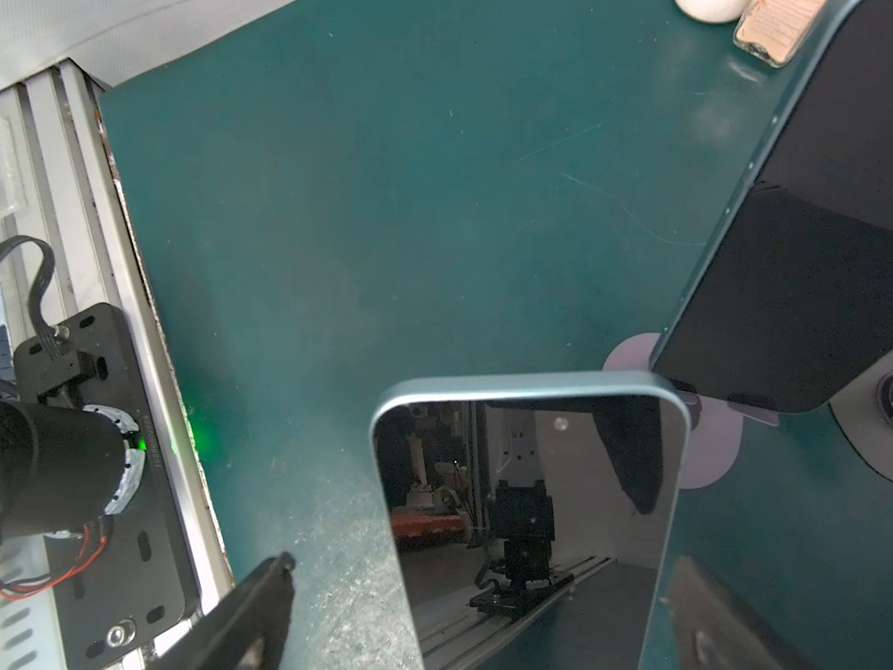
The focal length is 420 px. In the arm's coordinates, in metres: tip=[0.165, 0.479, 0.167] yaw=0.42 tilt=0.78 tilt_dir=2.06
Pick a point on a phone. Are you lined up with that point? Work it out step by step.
Phone: pixel (529, 530)
Going straight down, the gripper lands at: (481, 566)
Offset right in the picture ≈ 0.013 m
Offset up in the picture ≈ 0.010 m
Picture right, in the arm's axes = (cos(yaw), sin(yaw)) = (cos(0.42), sin(0.42)) = (0.913, 0.408)
Picture up, in the arm's axes = (-sin(yaw), cos(yaw)) = (-0.408, 0.913)
Move = offset right · picture right + offset up · picture up = 0.013 · (0.913, 0.408) + 0.010 · (-0.408, 0.913) = (0.008, 0.014) m
Target = tip + move = (0.165, 0.479) + (0.008, 0.014) = (0.173, 0.493) m
Distance to move = √(0.008² + 0.014²) = 0.016 m
Lined up (within 0.02 m)? 0.016 < 0.02, so yes
